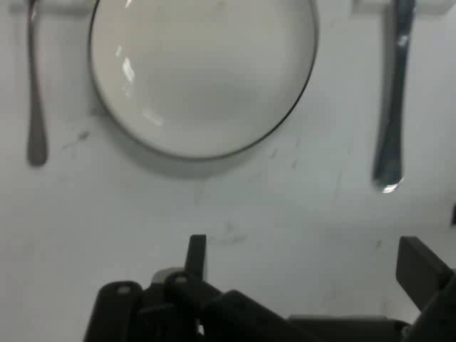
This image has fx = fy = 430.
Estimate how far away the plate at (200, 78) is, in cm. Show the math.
True size ≈ 17.1 cm
Opposite edges: (93, 79), (308, 79)
Size in pixels = 308 − 93 = 215 px
Distance from the camera = focal length × true size / size in pixels = 430 × 17.1 / 215 = 34.2 cm
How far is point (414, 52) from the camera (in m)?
0.339
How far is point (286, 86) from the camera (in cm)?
34.6
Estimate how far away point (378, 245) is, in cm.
34.3
